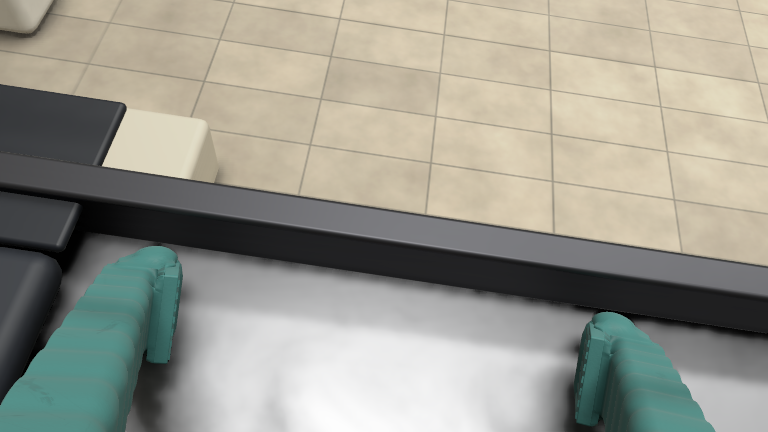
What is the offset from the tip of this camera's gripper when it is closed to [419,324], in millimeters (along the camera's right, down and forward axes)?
(20, 1, 13)

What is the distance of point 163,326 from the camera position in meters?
0.256

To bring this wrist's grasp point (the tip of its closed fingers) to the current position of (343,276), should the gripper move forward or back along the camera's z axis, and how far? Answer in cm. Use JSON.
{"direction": "forward", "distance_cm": 2.3}

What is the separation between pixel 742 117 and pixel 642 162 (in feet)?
1.182

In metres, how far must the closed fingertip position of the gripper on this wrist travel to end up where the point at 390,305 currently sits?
0.019

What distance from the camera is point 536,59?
5.649ft

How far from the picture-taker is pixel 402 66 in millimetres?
1665

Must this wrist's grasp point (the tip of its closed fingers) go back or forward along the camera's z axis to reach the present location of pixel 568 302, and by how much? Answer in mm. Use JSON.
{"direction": "forward", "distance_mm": 22}

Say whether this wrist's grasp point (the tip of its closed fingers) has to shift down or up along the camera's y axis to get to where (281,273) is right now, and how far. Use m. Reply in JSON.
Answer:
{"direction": "up", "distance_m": 0.024}

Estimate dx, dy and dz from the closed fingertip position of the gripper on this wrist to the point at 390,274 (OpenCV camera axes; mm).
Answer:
(6, -24, 20)

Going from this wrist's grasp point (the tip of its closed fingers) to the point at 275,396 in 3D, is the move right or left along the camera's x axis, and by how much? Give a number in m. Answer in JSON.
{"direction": "left", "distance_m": 0.048}

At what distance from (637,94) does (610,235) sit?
0.476m

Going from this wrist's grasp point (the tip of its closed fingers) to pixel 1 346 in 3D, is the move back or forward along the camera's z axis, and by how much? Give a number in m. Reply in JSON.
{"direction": "back", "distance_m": 0.042}

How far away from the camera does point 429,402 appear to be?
0.956 feet

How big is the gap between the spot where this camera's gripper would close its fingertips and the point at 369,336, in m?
0.011

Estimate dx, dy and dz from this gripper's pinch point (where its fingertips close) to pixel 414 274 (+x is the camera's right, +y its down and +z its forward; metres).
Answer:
(0.018, -0.024, 0.016)

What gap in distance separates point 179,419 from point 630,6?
194.2 cm

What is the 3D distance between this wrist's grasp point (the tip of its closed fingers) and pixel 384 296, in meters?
0.023

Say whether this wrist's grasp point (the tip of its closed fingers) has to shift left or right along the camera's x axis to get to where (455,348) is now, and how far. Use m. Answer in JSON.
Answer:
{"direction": "right", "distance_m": 0.038}

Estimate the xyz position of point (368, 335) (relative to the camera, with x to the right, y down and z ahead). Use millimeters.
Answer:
(-8, 59, 306)
